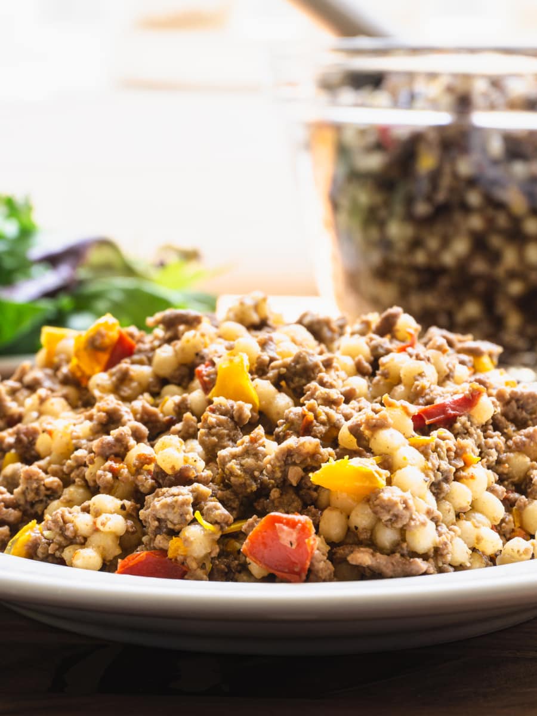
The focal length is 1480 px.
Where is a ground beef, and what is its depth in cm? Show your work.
Pixel: (178, 512)
Opposite edges: (142, 522), (216, 500)
Span in the image = sqrt((216 - 142)^2 + (522 - 500)^2) = 77 px
Physical span ≈ 1.8 cm
Distance from the camera = focal length * physical span / span in the image = 1480 * 1.8 / 77 = 34.6 cm
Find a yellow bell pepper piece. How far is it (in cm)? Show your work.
Pixel: (351, 476)
Opposite edges: (309, 475), (386, 477)
Span in the image = sqrt((386 - 309)^2 + (477 - 475)^2) = 77 px
Physical span ≈ 1.8 cm
Distance from the camera = focal length * physical span / span in the image = 1480 * 1.8 / 77 = 34.6 cm
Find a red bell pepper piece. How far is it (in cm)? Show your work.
Pixel: (282, 545)
Opposite edges: (246, 537), (314, 551)
Span in the image = sqrt((314 - 246)^2 + (551 - 537)^2) = 69 px
Physical span ≈ 1.6 cm
Distance from the camera = focal length * physical span / span in the image = 1480 * 1.6 / 69 = 34.3 cm
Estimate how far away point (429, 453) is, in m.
0.361
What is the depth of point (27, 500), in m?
0.383
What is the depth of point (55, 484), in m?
0.381
